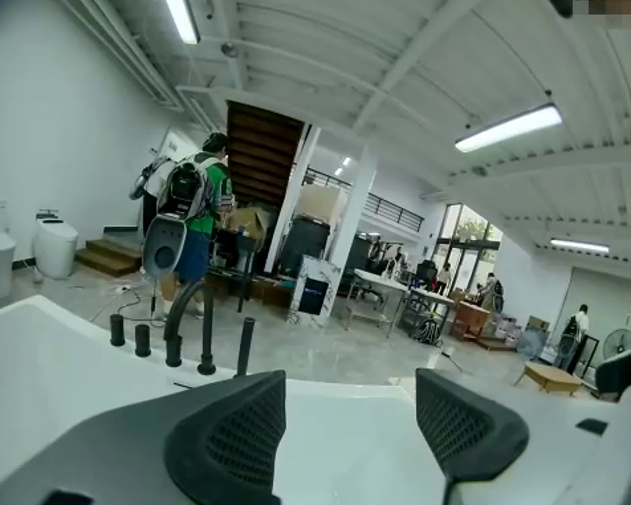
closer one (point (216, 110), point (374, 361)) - point (374, 361)
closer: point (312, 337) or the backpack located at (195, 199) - the backpack located at (195, 199)
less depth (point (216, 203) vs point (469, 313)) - point (216, 203)
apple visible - no
